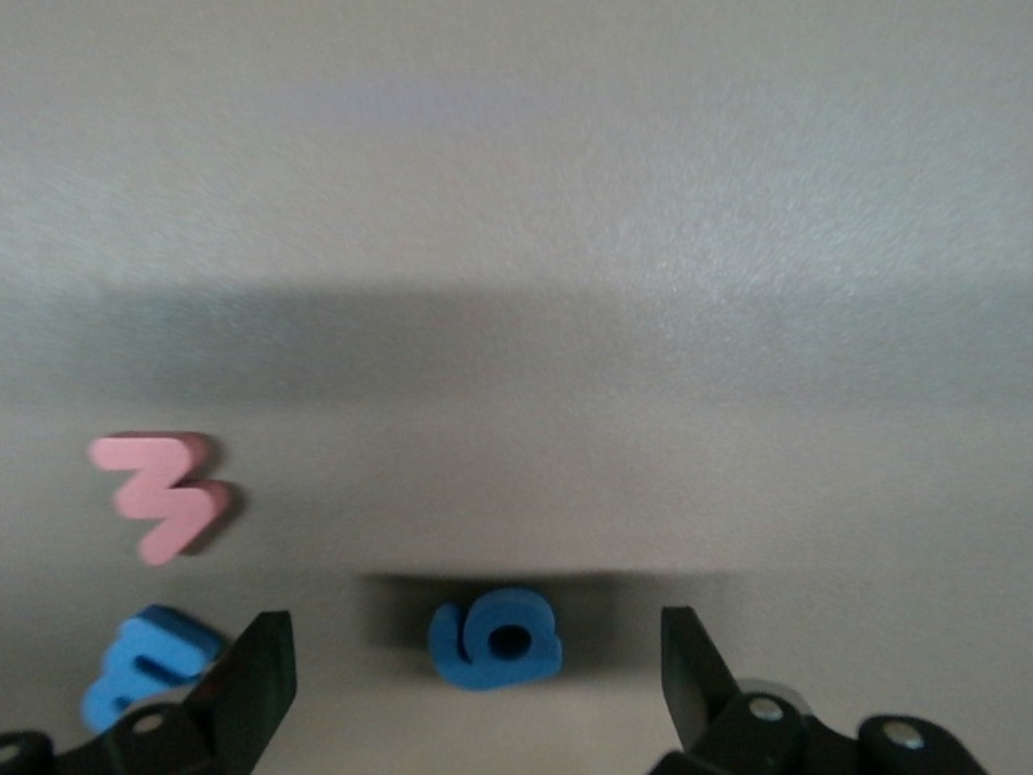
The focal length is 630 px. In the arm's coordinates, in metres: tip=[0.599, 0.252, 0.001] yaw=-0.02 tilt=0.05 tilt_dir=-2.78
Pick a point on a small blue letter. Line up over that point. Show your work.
Small blue letter: at (494, 635)
Where the gripper would land: (478, 617)
Error right in the image ~ 0.004 m
Error up in the image ~ -0.006 m
Image right, in the arm's axes = (cos(yaw), sin(yaw)) = (cos(-0.02), sin(-0.02)) = (1.000, -0.020)
Image up, in the arm's axes = (-sin(yaw), cos(yaw)) = (0.020, 1.000)
Move = error right * image right + error up * image up = 0.004 * (1.000, -0.020) + (-0.006) * (0.020, 1.000) = (0.004, -0.006) m
Target = tip + move = (0.599, 0.252) + (0.004, -0.006) = (0.603, 0.246) m
Distance to move = sqrt(0.004**2 + (-0.006)**2) = 0.007 m
Lined up to begin with (within 0.02 m)? 0.007 < 0.02, so yes
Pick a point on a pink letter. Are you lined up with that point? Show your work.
Pink letter: at (158, 493)
Where the gripper would land: (478, 617)
Error right in the image ~ -0.081 m
Error up in the image ~ 0.035 m
Image right, in the arm's axes = (cos(yaw), sin(yaw)) = (cos(-0.02), sin(-0.02)) = (1.000, -0.020)
Image up, in the arm's axes = (-sin(yaw), cos(yaw)) = (0.020, 1.000)
Move = error right * image right + error up * image up = -0.081 * (1.000, -0.020) + 0.035 * (0.020, 1.000) = (-0.080, 0.037) m
Target = tip + move = (0.599, 0.252) + (-0.080, 0.037) = (0.519, 0.289) m
Distance to move = sqrt((-0.080)**2 + 0.037**2) = 0.088 m
Lined up (within 0.02 m)? 0.088 >= 0.02, so no
